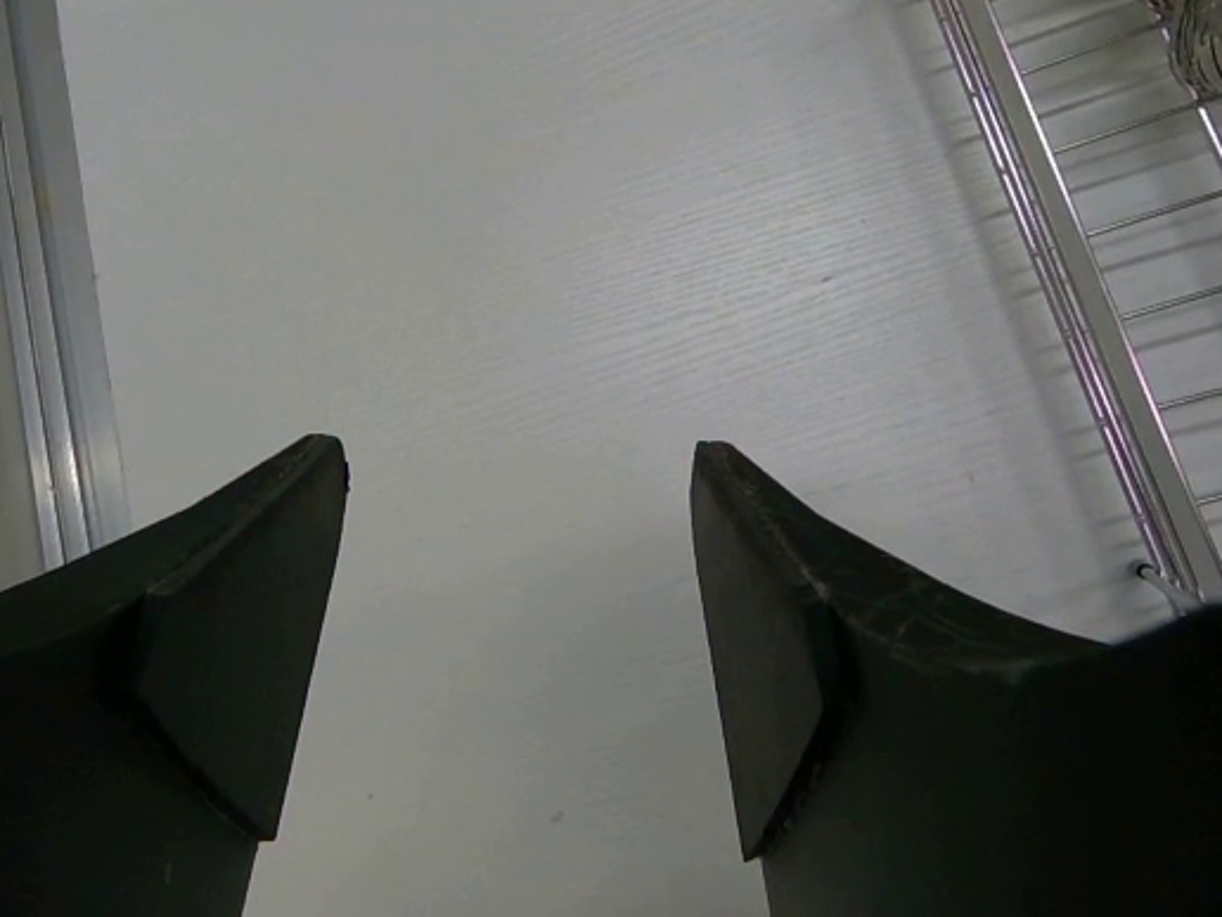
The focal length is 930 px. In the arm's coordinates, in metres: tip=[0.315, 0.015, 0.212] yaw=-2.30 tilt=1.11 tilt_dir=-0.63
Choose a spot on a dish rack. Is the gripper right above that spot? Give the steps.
Dish rack: pixel (1166, 207)
Going straight down, the gripper lands at: (655, 519)
Offset right in the picture: about 0.181 m
Offset up in the picture: about 0.103 m
Picture right, in the arm's axes = (cos(yaw), sin(yaw)) = (cos(-2.30), sin(-2.30)) = (-0.666, -0.746)
Picture up, in the arm's axes = (-sin(yaw), cos(yaw)) = (0.746, -0.666)
Move = offset right * picture right + offset up * picture up = 0.181 * (-0.666, -0.746) + 0.103 * (0.746, -0.666) = (-0.044, -0.204) m
Goal = tip + move = (0.315, 0.015) + (-0.044, -0.204) = (0.271, -0.189) m
Distance to move = sqrt((-0.044)^2 + (-0.204)^2) = 0.209 m
Lined up (within 0.02 m)? 0.209 >= 0.02, so no
